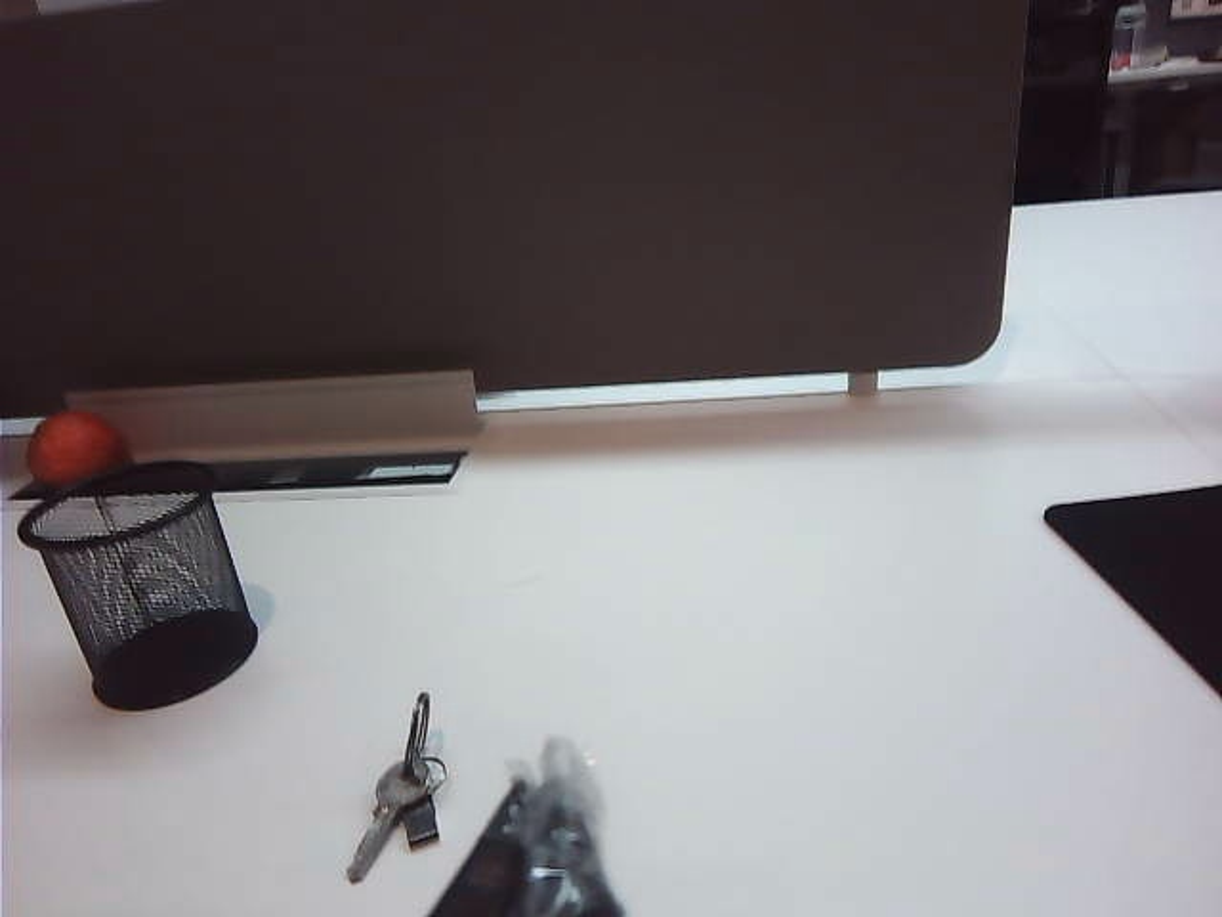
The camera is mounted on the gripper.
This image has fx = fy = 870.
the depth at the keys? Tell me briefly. The keys sit about 371mm away.
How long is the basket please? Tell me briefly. Looks like 129mm.
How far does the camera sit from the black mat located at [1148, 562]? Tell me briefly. Somewhere near 469mm.
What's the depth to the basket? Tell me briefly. It's 427mm away.
